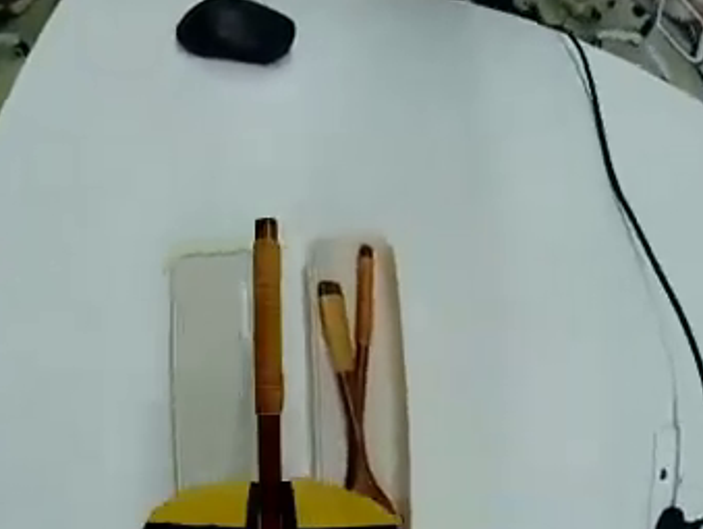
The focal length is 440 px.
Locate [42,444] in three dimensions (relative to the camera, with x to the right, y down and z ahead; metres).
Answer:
(-0.178, 0.108, 0.196)

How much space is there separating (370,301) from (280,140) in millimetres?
131

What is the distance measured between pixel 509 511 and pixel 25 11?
6.652ft

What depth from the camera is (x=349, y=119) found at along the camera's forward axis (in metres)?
0.32

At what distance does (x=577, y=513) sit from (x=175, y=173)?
0.38 metres

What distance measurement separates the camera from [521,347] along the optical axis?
0.28 metres

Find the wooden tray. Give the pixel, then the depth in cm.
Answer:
(366, 374), 24.8 cm

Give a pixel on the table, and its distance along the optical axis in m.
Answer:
(467, 154), 0.332 m

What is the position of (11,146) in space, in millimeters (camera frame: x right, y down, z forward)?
(-258, -99, 257)

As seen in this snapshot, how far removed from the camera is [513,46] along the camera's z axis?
406 mm

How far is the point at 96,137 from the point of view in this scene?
0.27 meters

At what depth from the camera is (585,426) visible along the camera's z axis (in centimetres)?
27.5

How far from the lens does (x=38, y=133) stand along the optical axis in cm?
26.6

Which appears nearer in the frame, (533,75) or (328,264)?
(328,264)

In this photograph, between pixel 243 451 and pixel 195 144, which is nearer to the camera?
pixel 243 451

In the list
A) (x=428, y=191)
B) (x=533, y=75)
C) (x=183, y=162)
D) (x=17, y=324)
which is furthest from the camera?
(x=533, y=75)

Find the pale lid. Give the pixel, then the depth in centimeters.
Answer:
[208, 362], 23.7 centimeters

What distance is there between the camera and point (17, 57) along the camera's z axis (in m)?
1.12

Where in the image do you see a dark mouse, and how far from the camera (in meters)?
(237, 30), 0.307 meters

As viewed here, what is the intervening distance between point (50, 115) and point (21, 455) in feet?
0.84

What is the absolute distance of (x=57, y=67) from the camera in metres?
0.29
